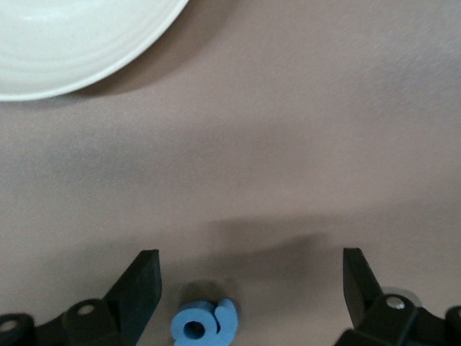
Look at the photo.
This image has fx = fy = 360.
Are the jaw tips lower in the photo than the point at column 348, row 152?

Yes.

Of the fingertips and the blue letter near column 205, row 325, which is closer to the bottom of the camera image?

The blue letter near column 205, row 325 is nearer the bottom of the camera image than the fingertips.

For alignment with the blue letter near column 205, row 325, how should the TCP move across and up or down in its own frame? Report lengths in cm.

Shift 2.4 cm left and 4.0 cm down.

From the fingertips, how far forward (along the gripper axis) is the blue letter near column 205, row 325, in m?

Looks like 0.010 m.

